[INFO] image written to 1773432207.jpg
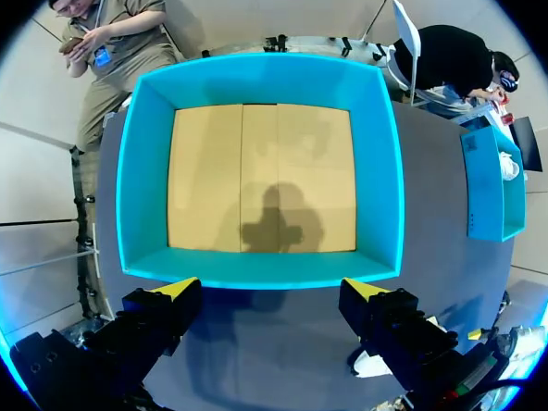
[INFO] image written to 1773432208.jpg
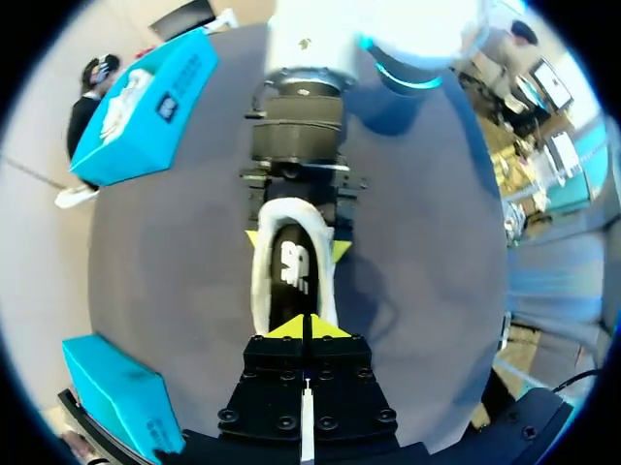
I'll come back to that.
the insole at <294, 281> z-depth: 22.6 cm
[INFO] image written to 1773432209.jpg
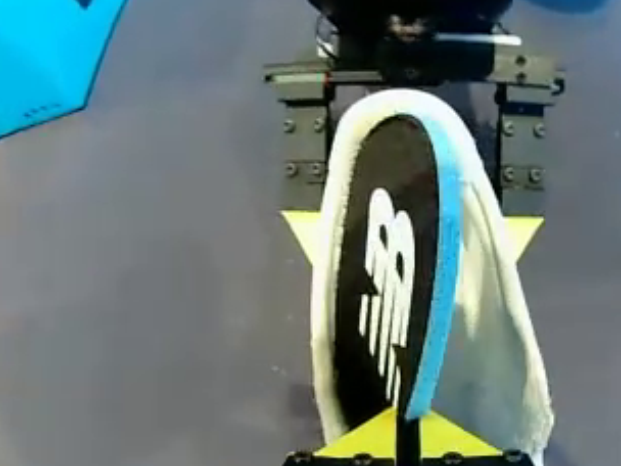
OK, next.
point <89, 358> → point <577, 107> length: 36.8 cm
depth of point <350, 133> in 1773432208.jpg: 29.7 cm
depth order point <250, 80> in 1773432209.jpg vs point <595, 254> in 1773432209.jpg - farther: point <250, 80> in 1773432209.jpg
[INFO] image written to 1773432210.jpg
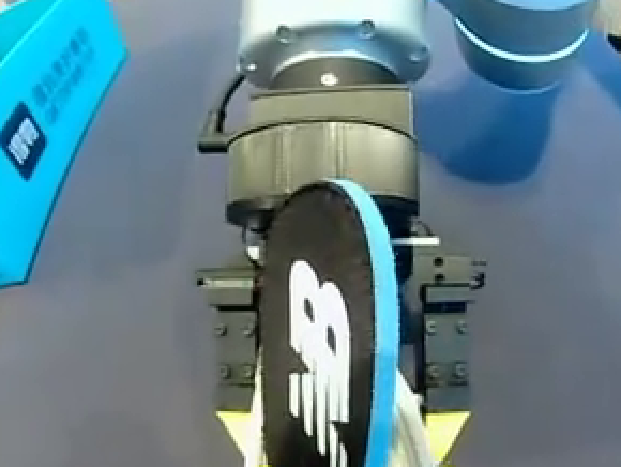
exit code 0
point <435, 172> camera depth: 34.7 cm
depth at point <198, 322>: 29.1 cm
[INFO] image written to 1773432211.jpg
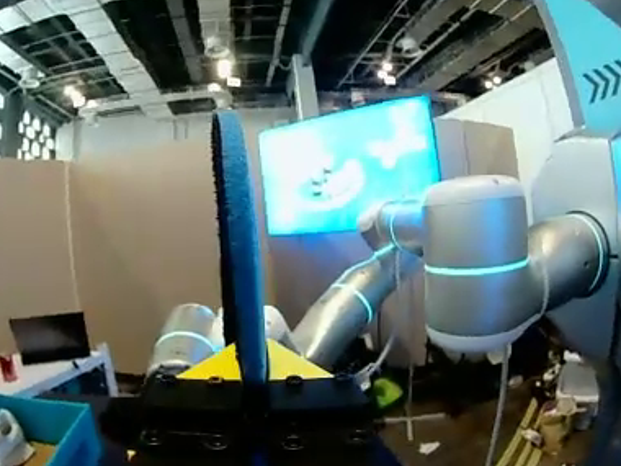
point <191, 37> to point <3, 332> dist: 568.6 cm
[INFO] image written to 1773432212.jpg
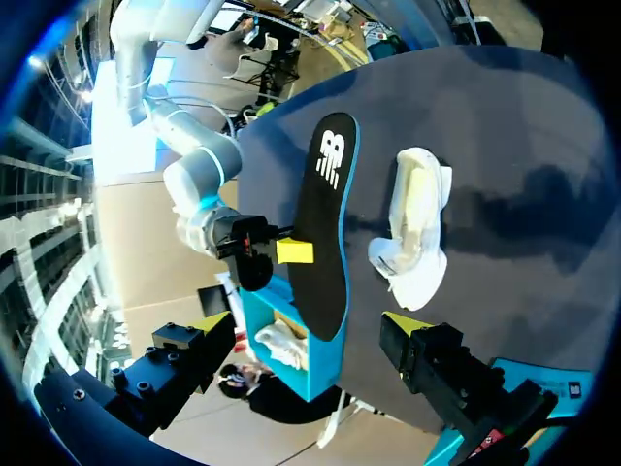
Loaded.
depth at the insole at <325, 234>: 20.2 cm
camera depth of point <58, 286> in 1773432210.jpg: 32.8 cm
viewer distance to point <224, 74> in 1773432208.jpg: 35.3 cm
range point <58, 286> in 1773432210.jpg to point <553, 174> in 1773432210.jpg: 41.4 cm
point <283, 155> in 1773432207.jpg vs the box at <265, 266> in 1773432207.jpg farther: point <283, 155> in 1773432207.jpg
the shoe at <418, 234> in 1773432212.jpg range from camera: 27.8 cm
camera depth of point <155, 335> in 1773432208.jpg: 26.7 cm
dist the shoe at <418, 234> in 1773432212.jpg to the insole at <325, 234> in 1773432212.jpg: 16.6 cm
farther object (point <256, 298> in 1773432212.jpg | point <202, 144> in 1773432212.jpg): point <256, 298> in 1773432212.jpg
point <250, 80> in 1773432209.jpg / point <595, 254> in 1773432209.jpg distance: 25.3 cm
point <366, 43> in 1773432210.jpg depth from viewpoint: 18.5 cm
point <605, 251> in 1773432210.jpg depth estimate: 28.4 cm
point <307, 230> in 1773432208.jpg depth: 17.6 cm
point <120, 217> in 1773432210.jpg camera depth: 36.2 cm
